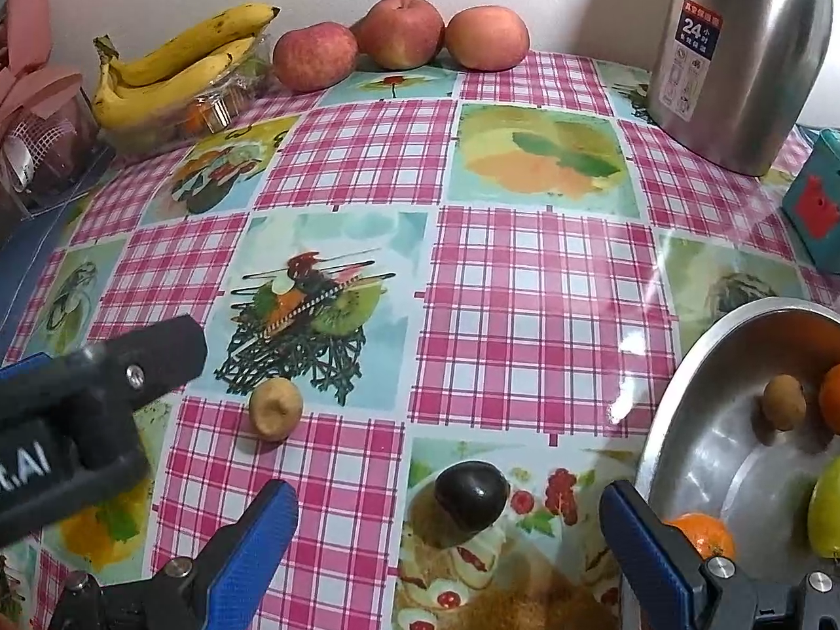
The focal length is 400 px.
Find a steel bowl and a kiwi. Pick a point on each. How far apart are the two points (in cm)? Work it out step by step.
Steel bowl: at (711, 456), depth ≈ 14.9 cm
Kiwi: at (351, 309), depth ≈ 18.9 cm
Offset in the image plane ≈ 17.8 cm
Depth offset = 18.9 - 14.9 = 4.0 cm
Total distance = sqrt(offset in the image plane^2 + depth offset^2) = sqrt(17.8^2 + 4.0^2) = 18.2 cm
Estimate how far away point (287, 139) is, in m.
0.25
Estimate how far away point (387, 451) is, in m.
0.16
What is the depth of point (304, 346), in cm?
18.4
